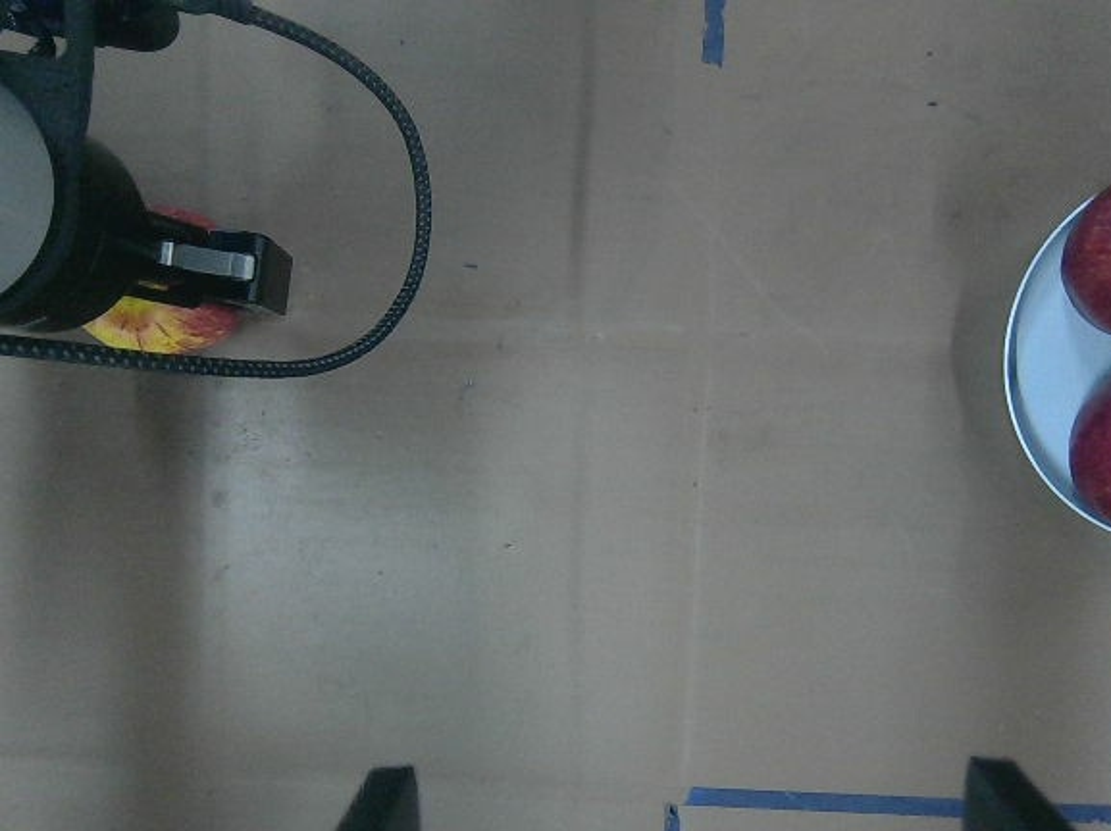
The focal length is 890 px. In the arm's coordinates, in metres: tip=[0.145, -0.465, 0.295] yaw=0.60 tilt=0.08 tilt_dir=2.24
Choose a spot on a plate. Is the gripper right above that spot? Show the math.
Plate: at (1059, 356)
Spot straight below the gripper: (652, 564)
Gap right in the image ~ 0.201 m
Gap up in the image ~ 0.100 m
Image right, in the arm's axes = (cos(yaw), sin(yaw)) = (cos(0.60), sin(0.60)) = (0.825, 0.565)
Image up, in the arm's axes = (-sin(yaw), cos(yaw)) = (-0.565, 0.825)
Move = gap right * image right + gap up * image up = 0.201 * (0.825, 0.565) + 0.100 * (-0.565, 0.825) = (0.109, 0.196) m
Goal = tip + move = (0.145, -0.465) + (0.109, 0.196) = (0.254, -0.269) m
Length of the move = sqrt(0.109**2 + 0.196**2) = 0.224 m
Lined up (within 0.02 m)? 0.224 >= 0.02, so no
